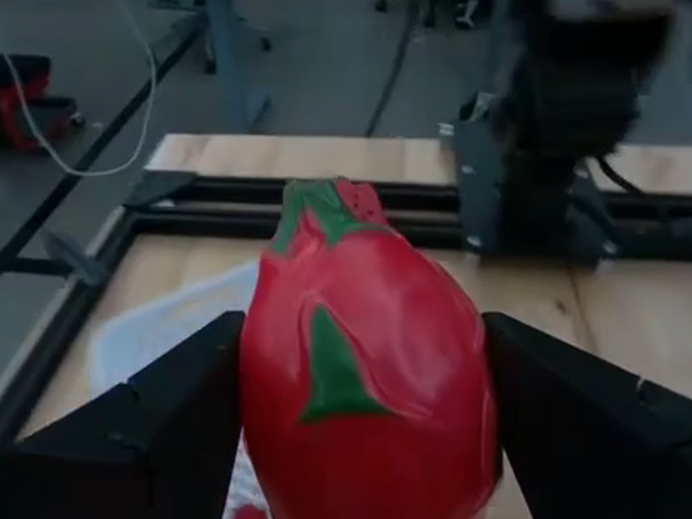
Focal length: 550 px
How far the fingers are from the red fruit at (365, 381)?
Around 2.8cm to the red fruit at (365, 381).
